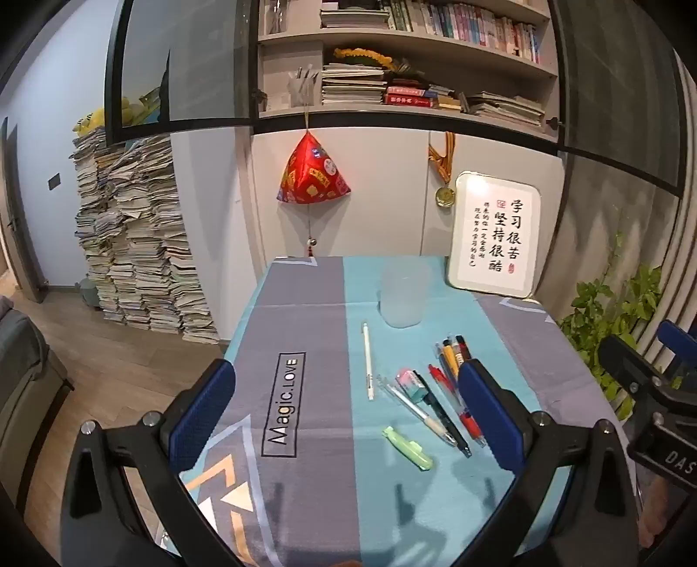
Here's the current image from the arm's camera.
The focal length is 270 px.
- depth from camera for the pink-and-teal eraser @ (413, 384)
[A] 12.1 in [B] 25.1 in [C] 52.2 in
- [A]
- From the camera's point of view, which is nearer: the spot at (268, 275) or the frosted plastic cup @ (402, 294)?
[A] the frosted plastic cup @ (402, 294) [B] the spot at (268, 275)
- [A]
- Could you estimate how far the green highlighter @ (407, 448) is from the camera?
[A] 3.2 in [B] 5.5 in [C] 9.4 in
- [C]
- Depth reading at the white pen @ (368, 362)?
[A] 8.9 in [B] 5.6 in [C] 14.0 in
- [C]
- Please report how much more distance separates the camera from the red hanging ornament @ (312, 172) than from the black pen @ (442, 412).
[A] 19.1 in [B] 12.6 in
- [B]
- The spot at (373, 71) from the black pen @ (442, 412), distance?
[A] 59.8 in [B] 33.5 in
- [B]
